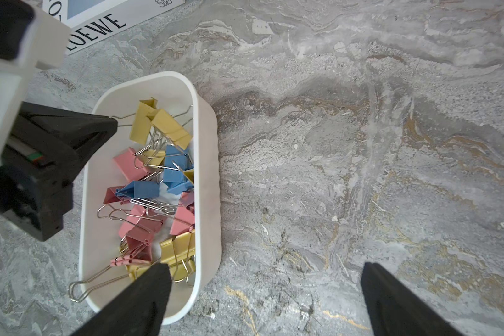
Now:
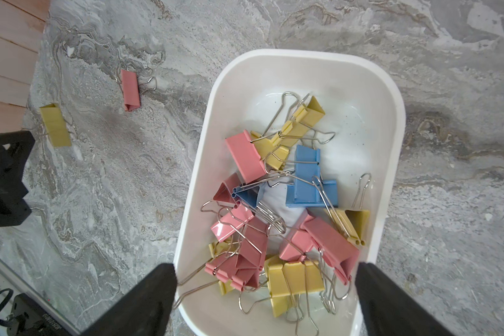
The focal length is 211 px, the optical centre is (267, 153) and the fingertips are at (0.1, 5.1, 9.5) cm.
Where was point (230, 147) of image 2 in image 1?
[117, 163]
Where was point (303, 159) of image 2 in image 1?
[170, 154]
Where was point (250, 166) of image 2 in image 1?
[134, 171]
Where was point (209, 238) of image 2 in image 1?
[118, 243]
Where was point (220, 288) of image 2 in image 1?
[131, 279]
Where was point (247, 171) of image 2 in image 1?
[131, 175]
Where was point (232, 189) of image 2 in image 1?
[116, 190]
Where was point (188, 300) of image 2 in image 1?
[96, 293]
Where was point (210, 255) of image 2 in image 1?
[121, 256]
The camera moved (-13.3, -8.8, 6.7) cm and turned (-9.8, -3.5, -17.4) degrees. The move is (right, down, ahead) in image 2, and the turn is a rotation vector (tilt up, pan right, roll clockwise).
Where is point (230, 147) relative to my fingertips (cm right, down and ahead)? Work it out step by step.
In image 1: (117, 163)
Lens distortion: small
Without the rotation = (117, 163) rotated by (9.8, 3.5, 17.4) degrees = (141, 85)
Shift in x = 141 − 230 = -89 px
Pixels from centre = 141 − 267 = -126 px
Depth = (focal length × move right − pixels from centre × move ahead) / shift = (211 × (-13.3) − (-126) × 6.7) / (-89) = (-2806.3 − (-844.2)) / (-89) = -1962.1 / (-89) = 22.0 cm
Right of the camera = (x − centre x) × depth / focal length = (230 − 267) × 22.0 / 211 = -3.9 cm
Down from the camera = (y − centre y) × depth / focal length = (147 − 153) × 22.0 / 211 = -0.6 cm
Offset = (right, down, depth) − fingertips = (-3.9, -0.6, 22.0) − (0.1, 5.1, 9.5) = (-4.0, -5.7, 12.5) cm
Would closing now pinch that exact spot? no
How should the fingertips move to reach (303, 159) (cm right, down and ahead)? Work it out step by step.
In image 1: (170, 154)
Lens distortion: small
Without the rotation = (170, 154) rotated by (9.8, 3.5, 17.4) degrees = (192, 91)
Shift in x = 192 − 303 = -111 px
Pixels from centre = 192 − 267 = -75 px
Depth = (focal length × move right − pixels from centre × move ahead) / shift = (211 × (-13.3) − (-75) × 6.7) / (-111) = (-2806.3 − (-502.5)) / (-111) = -2303.8 / (-111) = 20.8 cm
Right of the camera = (x − centre x) × depth / focal length = (303 − 267) × 20.8 / 211 = 3.5 cm
Down from the camera = (y − centre y) × depth / focal length = (159 − 153) × 20.8 / 211 = 0.6 cm
Offset = (right, down, depth) − fingertips = (3.5, 0.6, 20.8) − (0.1, 5.1, 9.5) = (3.4, -4.5, 11.3) cm
Would closing now pinch that exact spot? no
